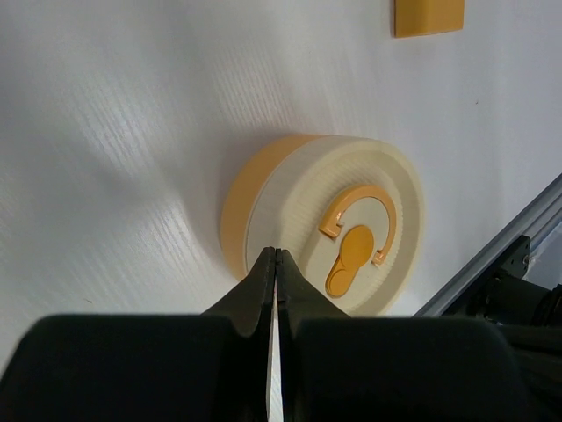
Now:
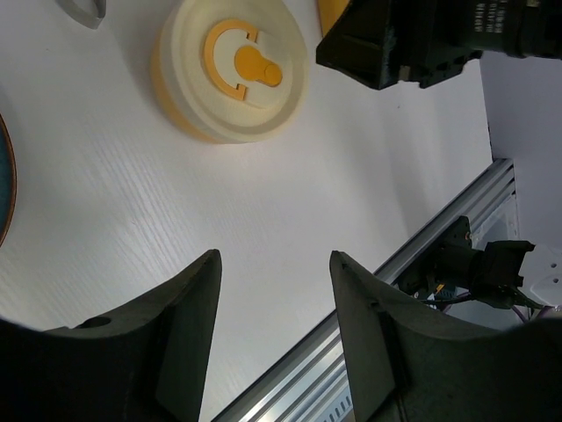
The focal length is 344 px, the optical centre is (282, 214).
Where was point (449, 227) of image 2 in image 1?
[507, 252]
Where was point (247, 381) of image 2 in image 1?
out of view
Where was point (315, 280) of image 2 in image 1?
hidden
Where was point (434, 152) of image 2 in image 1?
[507, 161]
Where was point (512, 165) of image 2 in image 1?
out of view
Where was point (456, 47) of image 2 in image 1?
moved
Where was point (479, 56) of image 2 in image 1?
moved
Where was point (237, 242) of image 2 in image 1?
hidden
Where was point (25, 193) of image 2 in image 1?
out of view
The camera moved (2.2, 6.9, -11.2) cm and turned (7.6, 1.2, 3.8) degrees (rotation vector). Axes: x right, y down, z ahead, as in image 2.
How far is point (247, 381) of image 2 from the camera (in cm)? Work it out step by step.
Match in image 1: out of view, so can't triangulate
Estimated depth ≈ 36.6 cm
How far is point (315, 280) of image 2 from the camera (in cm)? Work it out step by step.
Match in image 1: hidden, so can't triangulate
Estimated depth ≈ 40.9 cm
